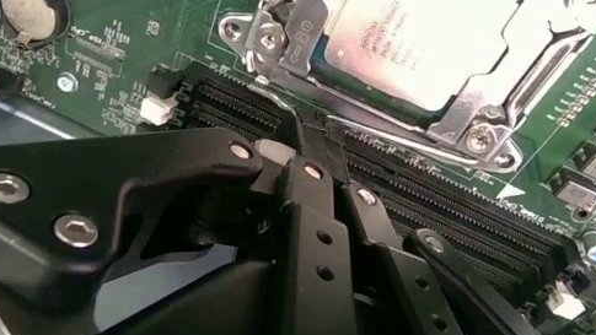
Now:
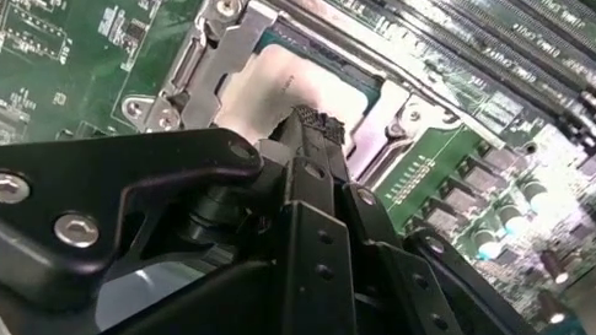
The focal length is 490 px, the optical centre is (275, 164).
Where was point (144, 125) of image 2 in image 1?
[243, 47]
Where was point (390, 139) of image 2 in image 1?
[555, 35]
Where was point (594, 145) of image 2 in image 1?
out of view
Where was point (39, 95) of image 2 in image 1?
[132, 26]
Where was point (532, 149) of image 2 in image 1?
out of view
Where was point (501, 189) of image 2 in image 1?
out of view
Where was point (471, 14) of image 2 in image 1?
out of view
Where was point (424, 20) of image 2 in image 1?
out of view
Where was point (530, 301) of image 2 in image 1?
out of view
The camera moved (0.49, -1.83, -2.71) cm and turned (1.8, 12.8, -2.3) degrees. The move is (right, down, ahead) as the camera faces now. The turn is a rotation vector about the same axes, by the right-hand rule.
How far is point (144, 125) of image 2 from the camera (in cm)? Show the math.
Match in image 1: (243, 47)
Lens distortion: small
With the camera's turn undone = (243, 47) rotated by (-1.8, -12.8, 2.3) degrees = (135, 55)
Parallax in y = 55 - 125 = -70 px
Pixels from centre = 55 - 164 = -109 px
Depth = (focal length × move down - pixels from centre × move ahead) / parallax = (490 × (-1.83) - (-109) × (-2.71)) / (-70) = (-896.7 - 295.39) / (-70) = -1192.09 / (-70) = 17.0 cm
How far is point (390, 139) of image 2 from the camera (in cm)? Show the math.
Match in image 1: (555, 35)
Lens distortion: small
With the camera's turn undone = (555, 35) rotated by (-1.8, -12.8, 2.3) degrees = (427, 71)
Parallax in y = 71 - 139 = -68 px
Pixels from centre = 71 - 164 = -93 px
Depth = (focal length × move down - pixels from centre × move ahead) / parallax = (490 × (-1.83) - (-93) × (-2.71)) / (-68) = (-896.7 - 252.03) / (-68) = -1148.73 / (-68) = 16.9 cm
